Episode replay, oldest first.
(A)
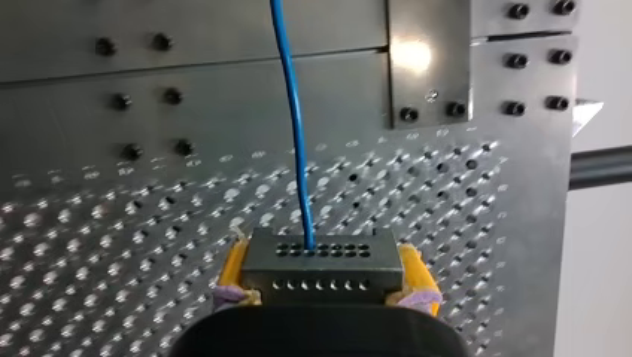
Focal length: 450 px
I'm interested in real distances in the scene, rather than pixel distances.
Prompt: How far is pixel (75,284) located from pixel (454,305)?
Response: Just about 26.3 centimeters.

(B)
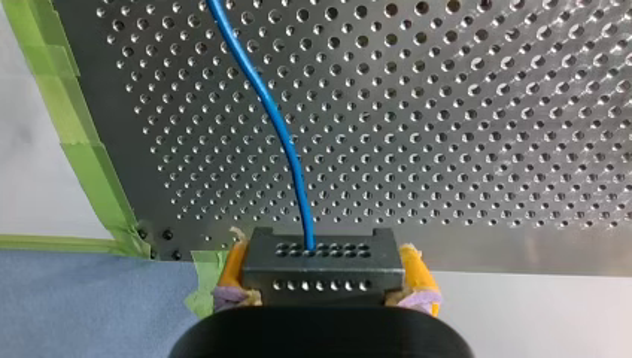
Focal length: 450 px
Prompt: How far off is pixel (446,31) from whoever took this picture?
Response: Approximately 30.7 centimeters.

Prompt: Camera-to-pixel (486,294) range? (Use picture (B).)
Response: Close to 47.3 centimeters.

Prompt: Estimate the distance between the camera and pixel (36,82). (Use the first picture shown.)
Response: Approximately 25.0 centimeters.

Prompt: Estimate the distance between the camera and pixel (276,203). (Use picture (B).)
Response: It's 42.6 centimeters away.

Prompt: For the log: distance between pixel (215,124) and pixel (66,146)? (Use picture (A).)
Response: 8.6 centimeters or so.

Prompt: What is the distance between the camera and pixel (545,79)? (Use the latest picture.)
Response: I'd say 31.9 centimeters.

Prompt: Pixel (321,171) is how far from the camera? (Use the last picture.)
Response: Somewhere near 39.5 centimeters.

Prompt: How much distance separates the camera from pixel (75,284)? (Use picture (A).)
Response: It's about 29.0 centimeters away.

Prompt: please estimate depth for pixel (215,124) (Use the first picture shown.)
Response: Estimated at 27.0 centimeters.

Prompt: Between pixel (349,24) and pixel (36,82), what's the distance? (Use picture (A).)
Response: 17.9 centimeters

